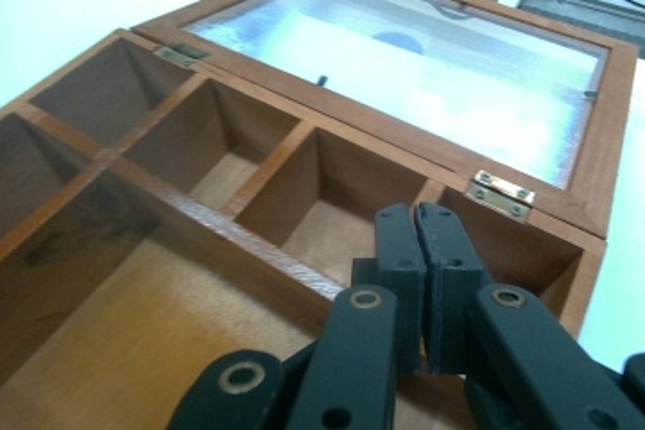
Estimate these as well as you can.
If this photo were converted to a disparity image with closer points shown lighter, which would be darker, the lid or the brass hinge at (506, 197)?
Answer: The lid
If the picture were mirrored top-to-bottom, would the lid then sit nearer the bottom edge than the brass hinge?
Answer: Yes
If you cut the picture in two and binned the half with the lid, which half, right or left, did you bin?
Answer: Right
